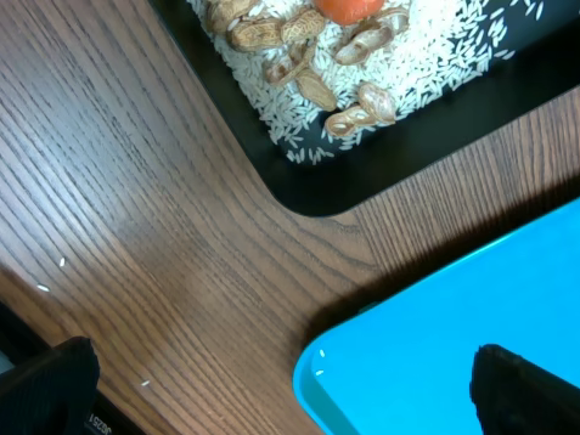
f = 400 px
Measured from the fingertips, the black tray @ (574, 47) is 18 centimetres away.
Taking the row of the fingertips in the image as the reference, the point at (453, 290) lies above it.
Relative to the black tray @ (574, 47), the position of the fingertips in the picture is lower.
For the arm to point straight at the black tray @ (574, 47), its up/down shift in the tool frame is 6 centimetres up.
